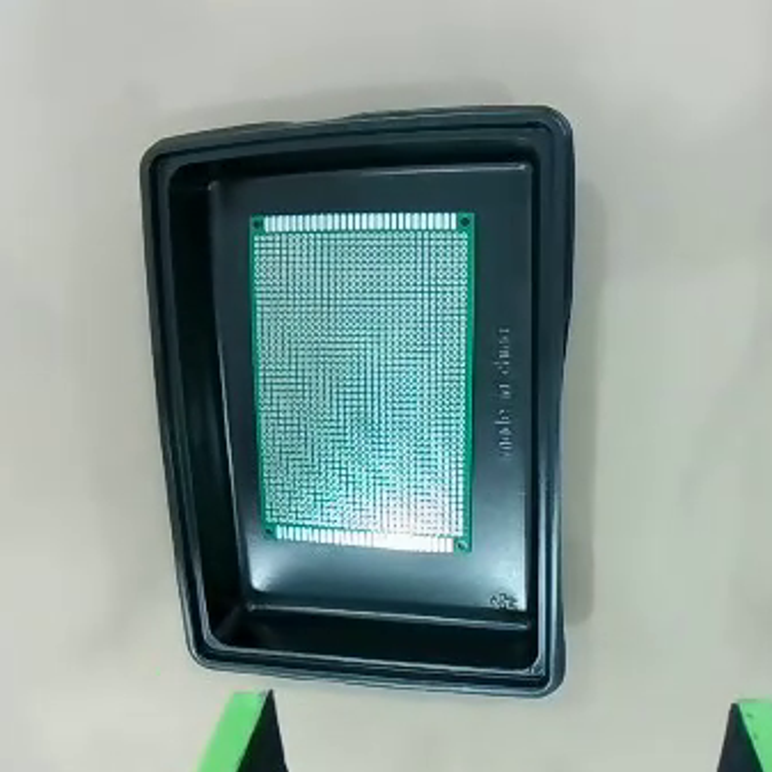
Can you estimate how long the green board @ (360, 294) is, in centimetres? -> 11.9 cm end to end.
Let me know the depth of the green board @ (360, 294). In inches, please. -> 10.8 in or so.
